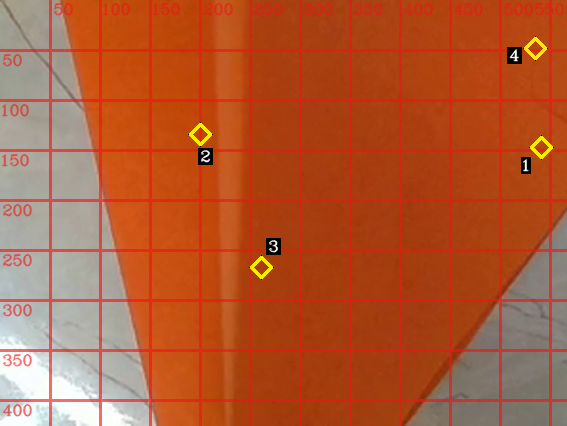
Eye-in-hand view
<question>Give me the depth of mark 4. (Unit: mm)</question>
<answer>100 mm</answer>
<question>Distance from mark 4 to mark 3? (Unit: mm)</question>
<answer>46 mm</answer>
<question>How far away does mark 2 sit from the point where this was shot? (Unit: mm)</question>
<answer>106 mm</answer>
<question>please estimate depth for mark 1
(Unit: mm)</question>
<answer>101 mm</answer>
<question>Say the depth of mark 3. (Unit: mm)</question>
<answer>106 mm</answer>
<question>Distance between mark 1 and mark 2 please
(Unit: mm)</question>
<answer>46 mm</answer>
